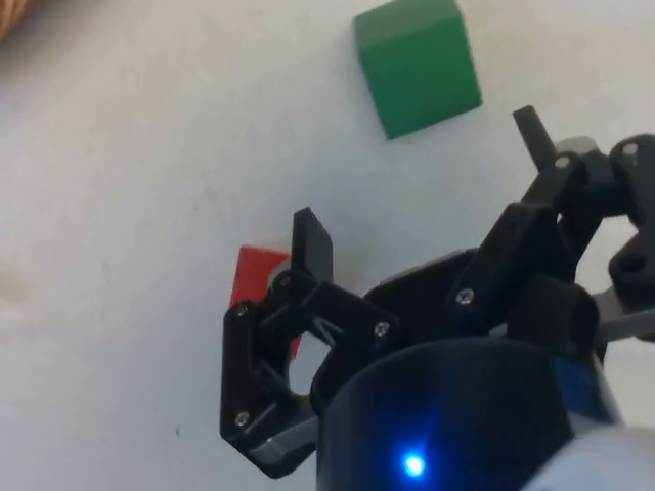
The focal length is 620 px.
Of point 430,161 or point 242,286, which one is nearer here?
point 430,161

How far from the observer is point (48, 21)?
0.327m

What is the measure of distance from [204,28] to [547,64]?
0.608 feet

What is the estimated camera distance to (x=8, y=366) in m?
0.482

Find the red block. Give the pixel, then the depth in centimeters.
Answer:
(252,281), 42.6 centimeters

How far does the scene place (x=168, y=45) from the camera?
13.16 inches

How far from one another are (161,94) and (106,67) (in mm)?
31

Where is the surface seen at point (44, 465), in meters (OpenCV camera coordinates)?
(-0.254, 0.187, 0.560)

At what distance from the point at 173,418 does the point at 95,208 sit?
0.209 m

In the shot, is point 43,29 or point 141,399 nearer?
point 43,29

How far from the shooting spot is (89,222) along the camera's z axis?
40.2cm

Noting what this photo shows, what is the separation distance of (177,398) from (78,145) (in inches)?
8.96

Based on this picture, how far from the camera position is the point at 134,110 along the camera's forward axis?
0.356 m

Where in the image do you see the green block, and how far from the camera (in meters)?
[418, 65], 0.290 meters

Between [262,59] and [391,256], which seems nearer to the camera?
[262,59]

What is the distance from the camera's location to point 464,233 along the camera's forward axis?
1.345ft

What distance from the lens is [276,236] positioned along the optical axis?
16.13 inches

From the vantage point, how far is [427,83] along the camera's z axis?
0.968ft

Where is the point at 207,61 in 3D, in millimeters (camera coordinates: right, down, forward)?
(-66, -106, 340)
